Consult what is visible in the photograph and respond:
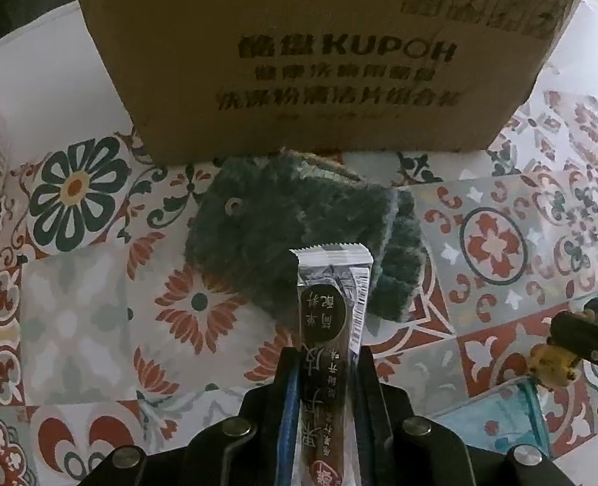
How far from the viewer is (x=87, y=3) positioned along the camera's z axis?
0.109 metres

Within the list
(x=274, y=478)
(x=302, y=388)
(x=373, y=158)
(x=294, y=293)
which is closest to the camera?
(x=274, y=478)

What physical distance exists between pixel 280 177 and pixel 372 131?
0.070 m

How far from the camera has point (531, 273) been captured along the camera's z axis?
0.674 ft

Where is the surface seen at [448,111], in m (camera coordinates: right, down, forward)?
(0.088, -0.080, 0.195)

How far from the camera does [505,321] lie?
195 mm

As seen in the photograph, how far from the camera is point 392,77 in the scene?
17.0 centimetres

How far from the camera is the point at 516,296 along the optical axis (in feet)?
0.656

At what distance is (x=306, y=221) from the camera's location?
181 mm

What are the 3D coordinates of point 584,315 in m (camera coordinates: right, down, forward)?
(0.152, 0.037, 0.148)

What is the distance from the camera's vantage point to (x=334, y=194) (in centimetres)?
18.6

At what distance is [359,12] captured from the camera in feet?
0.435

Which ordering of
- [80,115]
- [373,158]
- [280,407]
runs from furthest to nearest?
[80,115], [373,158], [280,407]

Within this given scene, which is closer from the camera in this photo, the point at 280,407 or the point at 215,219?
the point at 280,407

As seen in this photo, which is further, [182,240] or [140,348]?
[182,240]

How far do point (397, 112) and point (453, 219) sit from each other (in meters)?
0.078

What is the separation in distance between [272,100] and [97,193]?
5.61 inches

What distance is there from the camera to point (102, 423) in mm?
174

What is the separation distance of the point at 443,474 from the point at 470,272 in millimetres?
170

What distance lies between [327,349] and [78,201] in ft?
0.713

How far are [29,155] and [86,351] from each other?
185 mm

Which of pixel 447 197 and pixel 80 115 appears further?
pixel 80 115

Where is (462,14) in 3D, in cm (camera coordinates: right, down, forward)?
(7.1, -10.5, 12.9)
